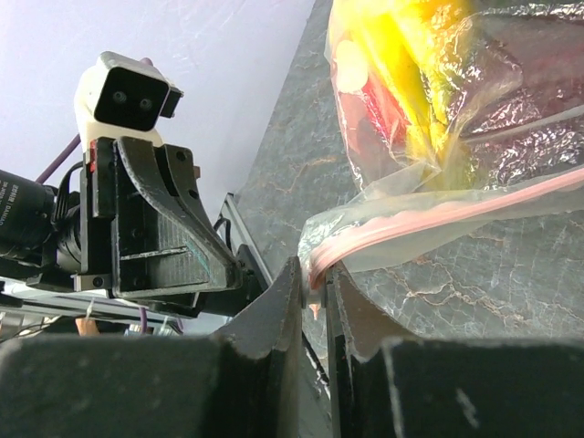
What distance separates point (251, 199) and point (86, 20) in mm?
372

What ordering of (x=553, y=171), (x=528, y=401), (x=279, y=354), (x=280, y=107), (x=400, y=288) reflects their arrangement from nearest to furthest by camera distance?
(x=528, y=401) < (x=279, y=354) < (x=553, y=171) < (x=400, y=288) < (x=280, y=107)

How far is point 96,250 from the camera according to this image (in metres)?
0.255

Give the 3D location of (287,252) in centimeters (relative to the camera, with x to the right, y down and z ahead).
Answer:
(-0.4, 4.0, 47.8)

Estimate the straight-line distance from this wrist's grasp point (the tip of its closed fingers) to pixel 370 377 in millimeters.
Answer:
105

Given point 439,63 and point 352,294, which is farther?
point 439,63

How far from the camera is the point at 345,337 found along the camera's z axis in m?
0.077

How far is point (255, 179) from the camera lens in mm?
668

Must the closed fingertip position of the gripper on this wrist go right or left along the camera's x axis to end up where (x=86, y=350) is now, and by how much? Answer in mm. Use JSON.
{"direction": "left", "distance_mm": 27}

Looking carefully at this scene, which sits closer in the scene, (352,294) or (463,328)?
(352,294)

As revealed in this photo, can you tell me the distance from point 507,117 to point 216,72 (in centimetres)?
58.7

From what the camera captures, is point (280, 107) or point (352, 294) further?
point (280, 107)

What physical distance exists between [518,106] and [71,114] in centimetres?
67.5

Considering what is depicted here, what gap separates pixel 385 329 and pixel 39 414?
0.061 metres

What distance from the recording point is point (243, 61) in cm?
71.1

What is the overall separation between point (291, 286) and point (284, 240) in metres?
0.388

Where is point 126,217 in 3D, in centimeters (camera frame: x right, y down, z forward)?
(-10.1, -0.1, 25.0)

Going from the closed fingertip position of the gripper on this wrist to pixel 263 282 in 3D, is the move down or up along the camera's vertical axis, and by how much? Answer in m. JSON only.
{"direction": "down", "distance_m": 0.064}

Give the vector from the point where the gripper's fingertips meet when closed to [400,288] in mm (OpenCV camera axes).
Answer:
(71, 34, 138)

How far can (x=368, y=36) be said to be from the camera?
0.241 meters

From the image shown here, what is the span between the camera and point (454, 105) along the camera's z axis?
0.744 ft

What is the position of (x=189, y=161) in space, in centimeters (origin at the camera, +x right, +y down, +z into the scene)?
(-7.1, -4.0, 28.1)

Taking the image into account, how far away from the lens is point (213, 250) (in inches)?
8.44

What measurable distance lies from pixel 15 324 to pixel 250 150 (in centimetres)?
53.4

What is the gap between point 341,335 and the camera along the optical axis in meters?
0.079

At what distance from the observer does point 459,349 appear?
0.108ft

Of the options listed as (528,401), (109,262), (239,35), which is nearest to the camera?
(528,401)
